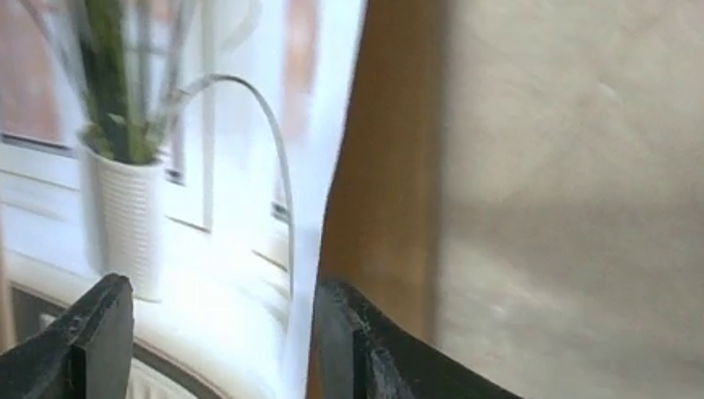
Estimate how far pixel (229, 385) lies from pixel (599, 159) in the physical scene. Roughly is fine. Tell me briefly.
Best guess: 124 millimetres.
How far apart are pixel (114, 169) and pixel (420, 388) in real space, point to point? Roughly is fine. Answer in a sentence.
The distance is about 157 millimetres.
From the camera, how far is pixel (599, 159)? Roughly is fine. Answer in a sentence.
That's 146 millimetres.
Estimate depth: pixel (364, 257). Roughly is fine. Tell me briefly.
Approximately 179 millimetres.
